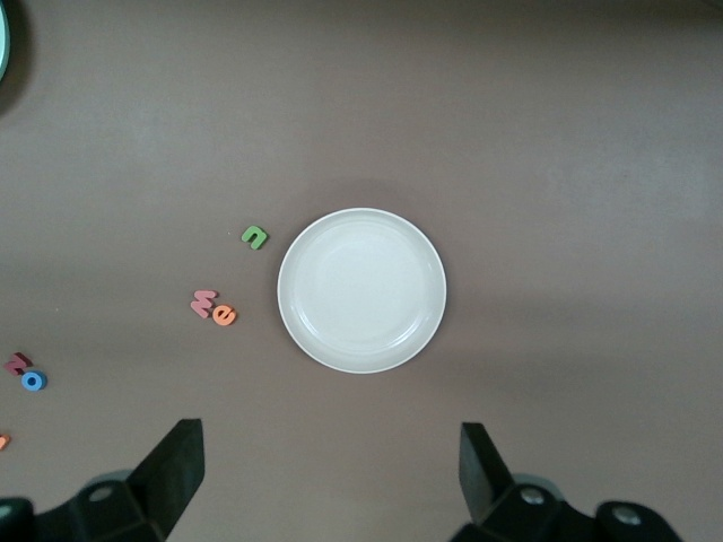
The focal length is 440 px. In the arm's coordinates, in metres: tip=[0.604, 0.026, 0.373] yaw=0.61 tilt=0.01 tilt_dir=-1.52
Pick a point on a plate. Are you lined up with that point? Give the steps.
Plate: at (363, 285)
Where the gripper would land: (354, 284)
Gap right in the picture: about 0.011 m
Gap up in the picture: about -0.002 m
Picture right, in the arm's axes = (cos(yaw), sin(yaw)) = (cos(0.61), sin(0.61)) = (0.820, 0.573)
Picture up, in the arm's axes = (-sin(yaw), cos(yaw)) = (-0.573, 0.820)
Move = gap right * picture right + gap up * picture up = 0.011 * (0.820, 0.573) + (-0.002) * (-0.573, 0.820) = (0.010, 0.005) m
Goal = tip + move = (0.604, 0.026) + (0.010, 0.005) = (0.614, 0.031) m
Distance to move = sqrt(0.010^2 + 0.005^2) = 0.011 m
Lined up (within 0.02 m)? 0.011 < 0.02, so yes
